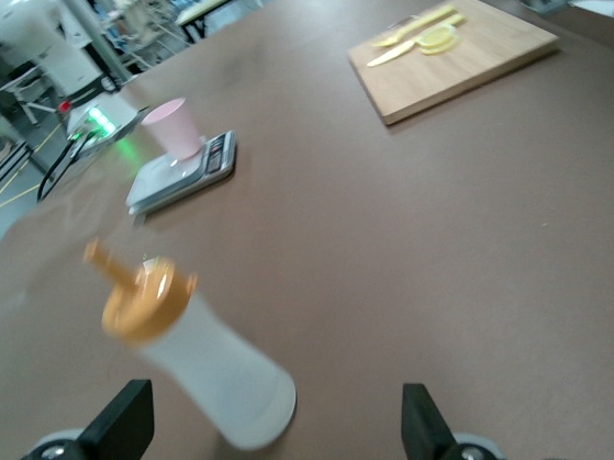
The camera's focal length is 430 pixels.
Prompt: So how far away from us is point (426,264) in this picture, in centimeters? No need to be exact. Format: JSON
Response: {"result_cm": 39}

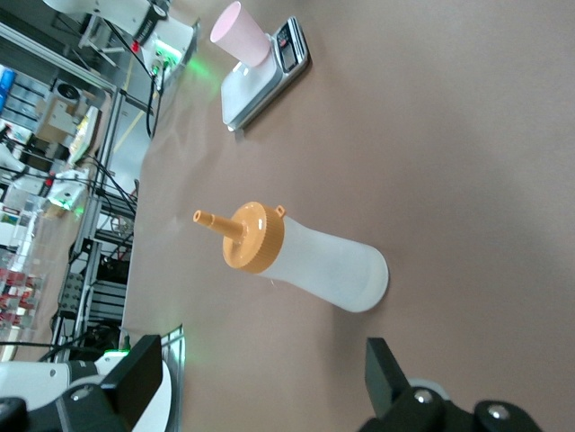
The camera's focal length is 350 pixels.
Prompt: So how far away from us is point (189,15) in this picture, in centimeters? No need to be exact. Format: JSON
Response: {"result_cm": 125}

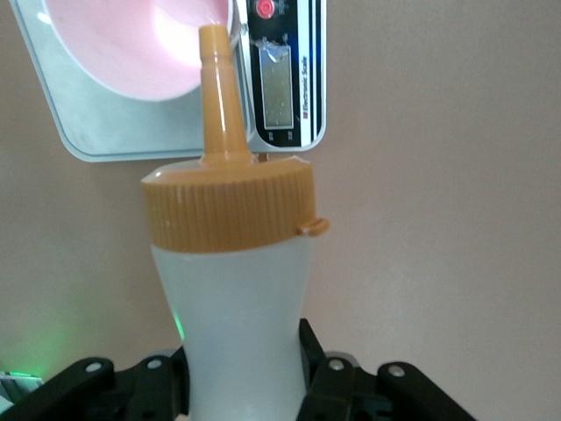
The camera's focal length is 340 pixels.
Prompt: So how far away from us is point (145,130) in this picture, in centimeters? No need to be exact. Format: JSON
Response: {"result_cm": 25}

